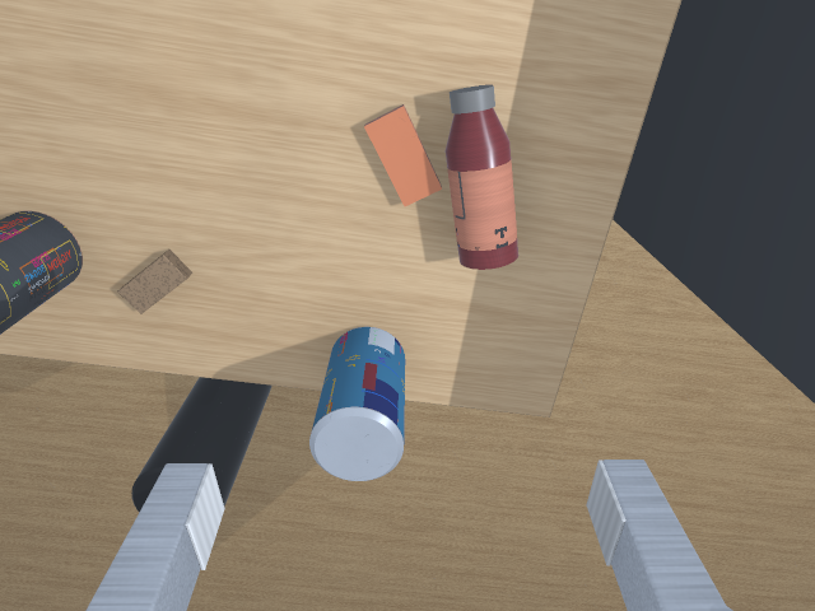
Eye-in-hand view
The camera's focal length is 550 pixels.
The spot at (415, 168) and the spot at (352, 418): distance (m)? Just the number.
0.185

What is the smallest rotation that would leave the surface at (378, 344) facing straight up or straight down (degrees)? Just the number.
90

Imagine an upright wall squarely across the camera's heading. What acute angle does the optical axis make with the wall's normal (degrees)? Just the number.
64

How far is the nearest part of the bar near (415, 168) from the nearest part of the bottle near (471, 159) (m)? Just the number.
0.007

